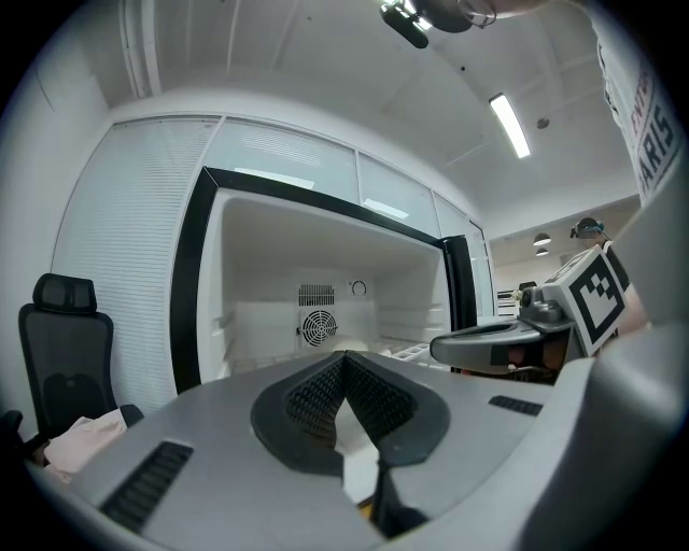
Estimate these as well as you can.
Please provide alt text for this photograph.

A wide-angle view from a gripper faces an open white appliance in a bright room, with an office chair to the left.

Which is the more faraway one, pixel (387, 132) or pixel (308, 341)?

pixel (387, 132)

The fan at pixel (319, 324) — depth (centimeters)?

33.4cm

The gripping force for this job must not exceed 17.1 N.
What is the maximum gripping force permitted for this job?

The maximum permitted gripping force is 17.1 N.

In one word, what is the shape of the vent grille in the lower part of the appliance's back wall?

Circular.

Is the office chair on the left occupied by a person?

No, it is not.

